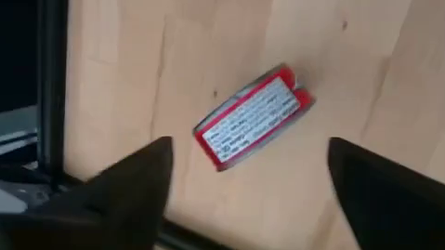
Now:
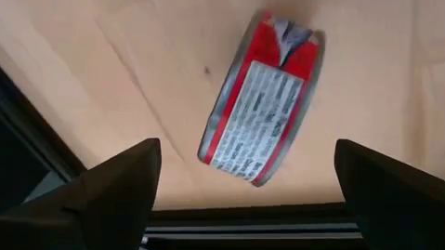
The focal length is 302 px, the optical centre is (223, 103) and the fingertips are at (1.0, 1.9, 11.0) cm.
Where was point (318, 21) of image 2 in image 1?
[315, 92]
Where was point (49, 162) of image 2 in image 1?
[43, 98]
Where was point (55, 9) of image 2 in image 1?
out of view
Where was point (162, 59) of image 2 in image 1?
[190, 67]
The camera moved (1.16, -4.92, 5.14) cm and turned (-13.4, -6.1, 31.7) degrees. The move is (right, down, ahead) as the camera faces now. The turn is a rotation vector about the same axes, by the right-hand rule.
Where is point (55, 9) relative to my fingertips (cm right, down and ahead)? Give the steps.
Match in image 1: out of view, so can't triangulate
Depth ≈ 20.7 cm
Right of the camera ≈ -11.7 cm
Down from the camera ≈ -6.5 cm
From the fingertips = (right, down, depth) − fingertips = (-11.7, -6.5, 20.7) − (1.0, 1.9, 11.0) = (-12.7, -8.4, 9.7) cm
Between the fingers? no
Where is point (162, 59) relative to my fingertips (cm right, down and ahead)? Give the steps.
Match in image 1: (190, 67)
Lens distortion: small
Without the rotation = (190, 67) rotated by (13.4, 6.1, -31.7) degrees = (186, 12)
Disparity in y = 12 − 59 = -47 px
Pixels from centre = 12 − 103 = -91 px
Depth = (focal length × move down − pixels from centre × move ahead) / disparity = (302 × (-4.92) − (-91) × 5.14) / (-47) = (-1485.84 − (-467.74)) / (-47) = -1018.1 / (-47) = 21.7 cm
Right of the camera = (x − centre x) × depth / focal length = (162 − 223) × 21.7 / 302 = -4.4 cm
Down from the camera = (y − centre y) × depth / focal length = (59 − 103) × 21.7 / 302 = -3.2 cm
From the fingertips = (right, down, depth) − fingertips = (-4.4, -3.2, 21.7) − (1.0, 1.9, 11.0) = (-5.4, -5.1, 10.7) cm
Between the fingers? no
